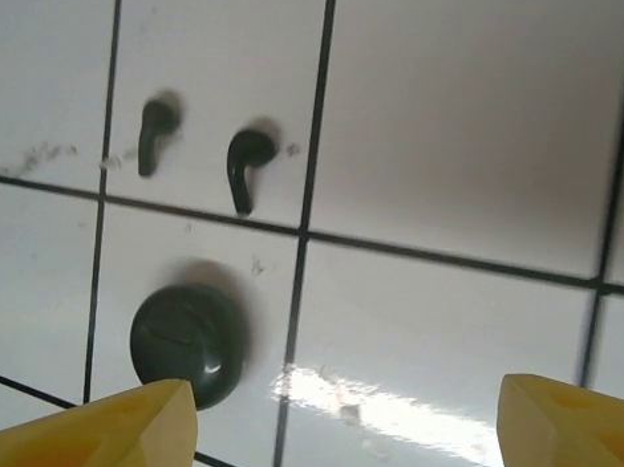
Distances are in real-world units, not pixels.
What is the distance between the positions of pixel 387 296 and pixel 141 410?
4.55 inches

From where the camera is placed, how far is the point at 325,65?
7.33 inches

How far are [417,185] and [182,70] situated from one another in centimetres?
10.8

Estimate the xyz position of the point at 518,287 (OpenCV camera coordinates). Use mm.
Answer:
(66, 17, 165)

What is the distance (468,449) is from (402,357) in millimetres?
36

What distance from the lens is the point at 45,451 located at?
0.243 feet

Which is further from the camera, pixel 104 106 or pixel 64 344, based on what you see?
pixel 64 344

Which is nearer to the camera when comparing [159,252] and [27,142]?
[159,252]

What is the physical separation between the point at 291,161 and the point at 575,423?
0.14 metres

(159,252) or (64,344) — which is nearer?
(159,252)

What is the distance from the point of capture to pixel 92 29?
0.757 ft

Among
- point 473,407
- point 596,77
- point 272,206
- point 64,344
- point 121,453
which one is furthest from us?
point 64,344

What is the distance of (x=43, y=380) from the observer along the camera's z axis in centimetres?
25.9

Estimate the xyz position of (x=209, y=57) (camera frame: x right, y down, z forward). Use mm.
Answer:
(-41, -70, 206)

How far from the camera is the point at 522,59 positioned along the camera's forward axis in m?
0.16

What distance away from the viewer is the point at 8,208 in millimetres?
261

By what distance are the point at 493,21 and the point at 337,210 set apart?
8.1 cm

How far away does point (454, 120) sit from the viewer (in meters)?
0.17

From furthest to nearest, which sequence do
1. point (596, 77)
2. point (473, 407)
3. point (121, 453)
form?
point (473, 407) > point (596, 77) > point (121, 453)

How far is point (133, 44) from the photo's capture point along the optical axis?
22.1 cm

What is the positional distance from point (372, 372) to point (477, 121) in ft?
0.31

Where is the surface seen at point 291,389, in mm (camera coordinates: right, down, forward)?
(-8, 59, 202)

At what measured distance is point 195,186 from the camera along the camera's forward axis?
213 mm
